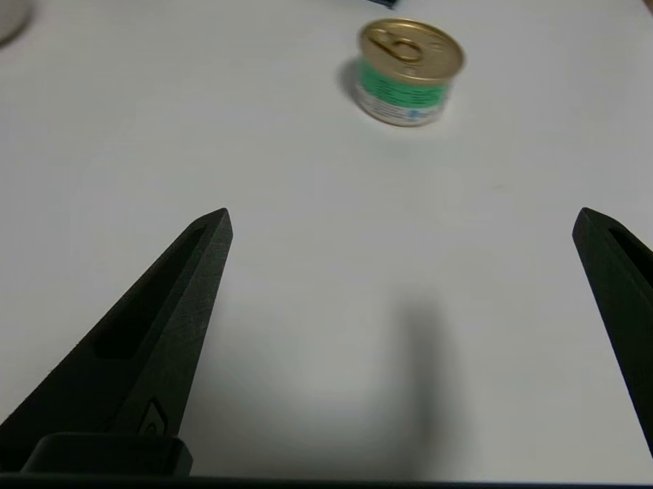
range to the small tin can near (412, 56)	28.1 centimeters
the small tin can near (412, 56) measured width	6.0 centimeters
